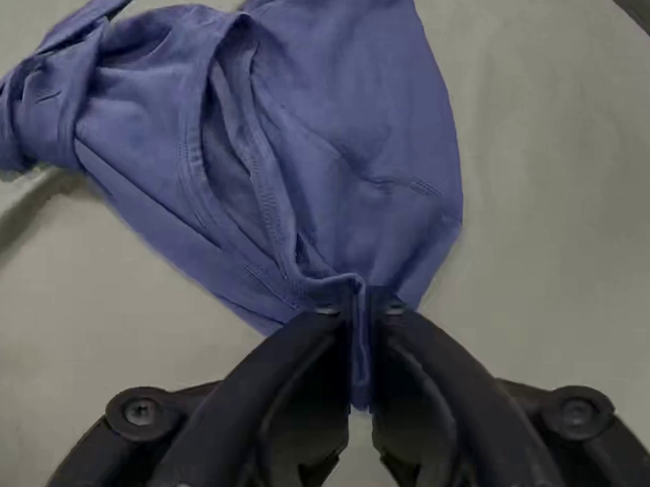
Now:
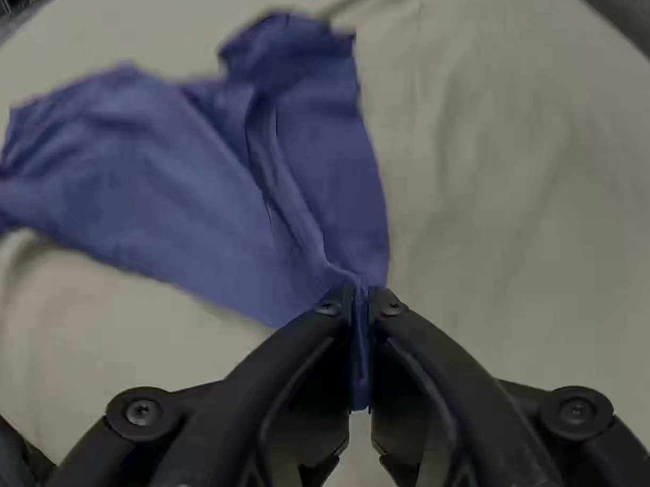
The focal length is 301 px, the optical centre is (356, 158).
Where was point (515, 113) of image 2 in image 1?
[561, 113]
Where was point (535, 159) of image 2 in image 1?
[589, 179]
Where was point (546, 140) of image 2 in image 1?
[597, 152]
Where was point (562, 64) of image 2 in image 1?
[597, 56]
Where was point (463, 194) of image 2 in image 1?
[511, 232]
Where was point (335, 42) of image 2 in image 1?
moved
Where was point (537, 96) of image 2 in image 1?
[581, 93]
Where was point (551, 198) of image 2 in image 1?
[608, 233]
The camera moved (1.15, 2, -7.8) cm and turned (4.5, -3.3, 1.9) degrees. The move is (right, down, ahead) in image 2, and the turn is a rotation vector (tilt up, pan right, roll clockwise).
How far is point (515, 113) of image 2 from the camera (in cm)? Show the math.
In image 1: (561, 113)
Lens distortion: too large to triangulate
Depth by eye ≈ 26.5 cm
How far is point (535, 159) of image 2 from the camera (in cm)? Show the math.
In image 1: (589, 179)
Lens distortion: too large to triangulate
Depth by eye ≈ 23.0 cm
